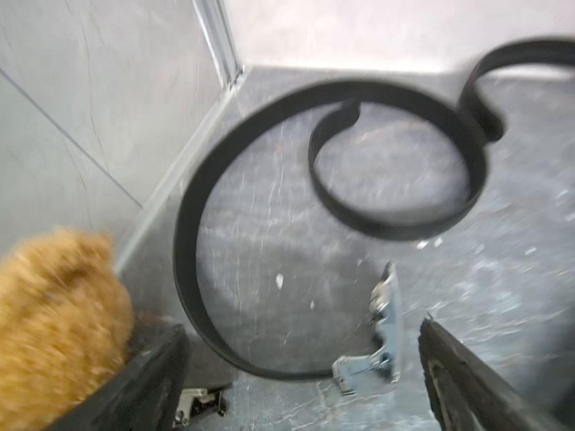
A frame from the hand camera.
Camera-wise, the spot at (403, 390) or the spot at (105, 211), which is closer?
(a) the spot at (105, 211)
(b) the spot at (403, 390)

b

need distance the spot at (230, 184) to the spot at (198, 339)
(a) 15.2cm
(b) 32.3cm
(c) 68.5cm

a

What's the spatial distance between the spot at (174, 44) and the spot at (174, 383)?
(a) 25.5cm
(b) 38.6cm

b

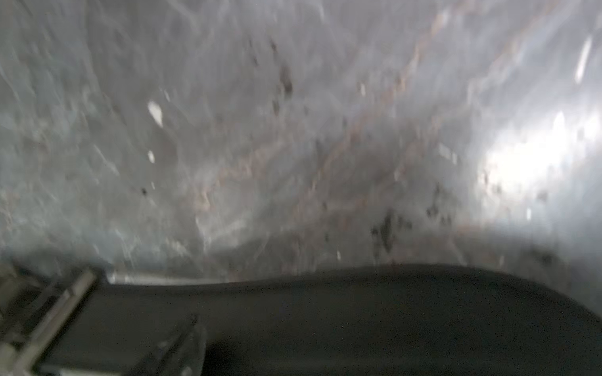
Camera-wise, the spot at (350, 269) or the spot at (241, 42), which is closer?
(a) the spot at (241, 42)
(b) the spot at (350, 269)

a

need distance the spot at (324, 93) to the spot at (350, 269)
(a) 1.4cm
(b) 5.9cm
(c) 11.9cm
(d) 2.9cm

b

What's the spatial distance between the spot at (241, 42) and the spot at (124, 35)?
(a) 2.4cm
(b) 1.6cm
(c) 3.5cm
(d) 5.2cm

c

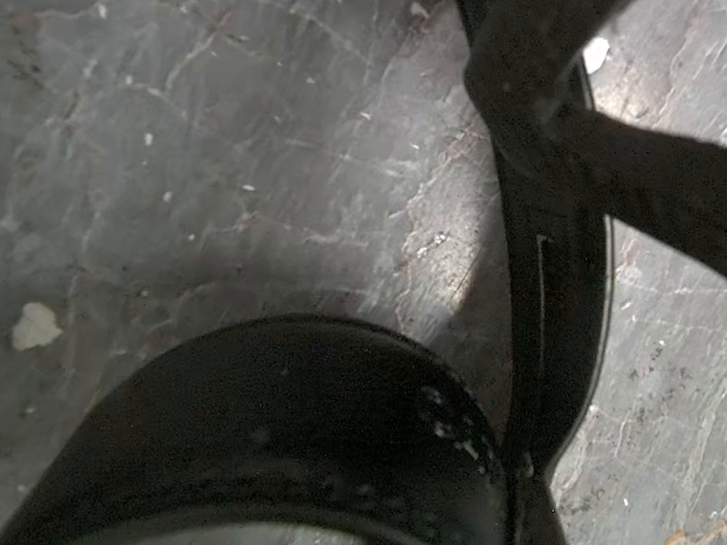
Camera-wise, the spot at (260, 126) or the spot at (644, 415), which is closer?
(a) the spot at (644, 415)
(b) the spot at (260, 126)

b

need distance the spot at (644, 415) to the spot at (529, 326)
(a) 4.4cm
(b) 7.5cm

a

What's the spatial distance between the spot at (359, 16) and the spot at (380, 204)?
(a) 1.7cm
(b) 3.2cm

b

